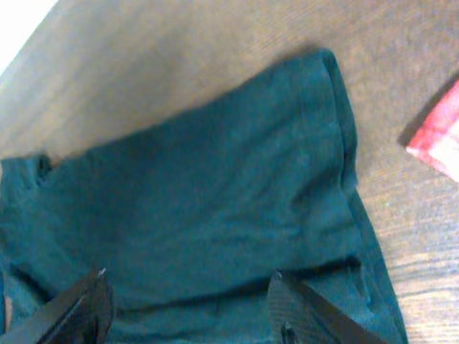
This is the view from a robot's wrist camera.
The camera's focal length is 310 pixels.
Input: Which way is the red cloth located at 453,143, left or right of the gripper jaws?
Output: right
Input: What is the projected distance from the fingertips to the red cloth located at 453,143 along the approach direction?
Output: 9.9 cm
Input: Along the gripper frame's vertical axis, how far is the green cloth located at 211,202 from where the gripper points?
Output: 7.1 cm down
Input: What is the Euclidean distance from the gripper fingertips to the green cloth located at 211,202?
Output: 18.7 cm
